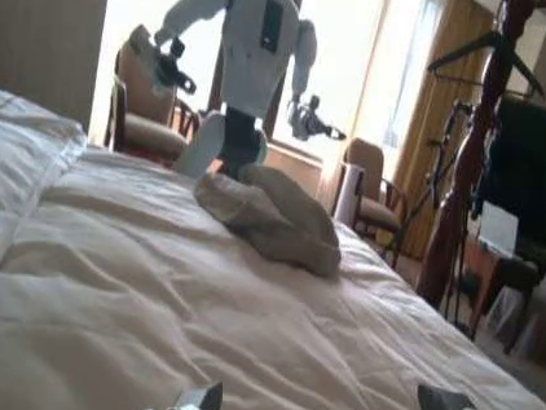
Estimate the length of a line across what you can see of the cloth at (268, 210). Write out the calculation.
Physical size ≈ 44.5 cm
Endpoints: (224, 175), (338, 267)
Apparent size = sqrt((338 - 224)^2 + (267 - 175)^2) = 146 px
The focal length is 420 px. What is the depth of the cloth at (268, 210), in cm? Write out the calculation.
Depth = focal length * physical size / apparent size = 420 * 44.5 / 146 = 128.0 cm
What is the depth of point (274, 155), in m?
4.446
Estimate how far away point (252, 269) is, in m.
0.965
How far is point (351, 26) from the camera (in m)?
4.663
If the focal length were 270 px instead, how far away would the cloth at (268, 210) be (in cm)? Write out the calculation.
Depth = focal length * physical size / apparent size = 270 * 44.5 / 146 = 82.3 cm
